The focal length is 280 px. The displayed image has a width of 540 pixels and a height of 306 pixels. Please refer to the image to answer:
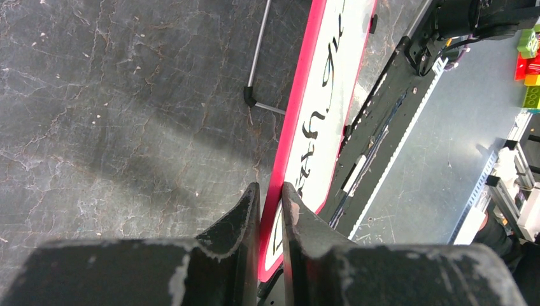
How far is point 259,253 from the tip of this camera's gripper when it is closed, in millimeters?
34

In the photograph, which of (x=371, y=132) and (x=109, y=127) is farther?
(x=371, y=132)

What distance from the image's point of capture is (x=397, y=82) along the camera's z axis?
1.552 feet

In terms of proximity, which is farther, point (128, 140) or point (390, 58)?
point (390, 58)

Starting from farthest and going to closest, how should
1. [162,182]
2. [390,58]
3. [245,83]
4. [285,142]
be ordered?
[390,58] > [245,83] > [162,182] > [285,142]

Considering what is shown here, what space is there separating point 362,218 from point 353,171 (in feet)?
0.31

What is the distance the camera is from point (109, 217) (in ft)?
0.94

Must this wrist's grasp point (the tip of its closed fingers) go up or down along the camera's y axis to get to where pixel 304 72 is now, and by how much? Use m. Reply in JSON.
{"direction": "up", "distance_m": 0.059}

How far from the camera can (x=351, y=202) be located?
1.541ft

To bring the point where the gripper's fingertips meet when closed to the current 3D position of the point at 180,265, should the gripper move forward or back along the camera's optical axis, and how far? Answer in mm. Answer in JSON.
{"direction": "back", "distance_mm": 117}

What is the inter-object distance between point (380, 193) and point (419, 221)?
16.6 centimetres

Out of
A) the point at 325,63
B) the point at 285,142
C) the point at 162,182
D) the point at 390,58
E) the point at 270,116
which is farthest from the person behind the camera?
the point at 390,58

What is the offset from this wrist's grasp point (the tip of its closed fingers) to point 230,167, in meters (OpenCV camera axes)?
(-0.053, -0.002, 0.199)

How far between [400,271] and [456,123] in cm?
68.9

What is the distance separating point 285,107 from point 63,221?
0.28 m

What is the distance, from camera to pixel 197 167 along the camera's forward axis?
1.069 feet

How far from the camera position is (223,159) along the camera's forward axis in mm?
341

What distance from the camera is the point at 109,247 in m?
0.03

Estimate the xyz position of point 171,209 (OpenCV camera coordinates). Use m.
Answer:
(-0.119, 0.064, 0.319)

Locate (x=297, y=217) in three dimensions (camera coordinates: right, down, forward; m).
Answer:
(0.008, 0.022, 0.096)

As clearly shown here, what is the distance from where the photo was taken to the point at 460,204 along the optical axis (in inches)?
26.65

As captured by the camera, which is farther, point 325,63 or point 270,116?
point 270,116

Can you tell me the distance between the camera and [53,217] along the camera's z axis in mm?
262

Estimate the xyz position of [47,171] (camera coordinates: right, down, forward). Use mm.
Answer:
(-211, 16, 253)

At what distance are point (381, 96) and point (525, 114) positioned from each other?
2.057ft

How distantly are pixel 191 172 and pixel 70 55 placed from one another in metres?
0.16

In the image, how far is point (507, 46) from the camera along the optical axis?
65.1cm
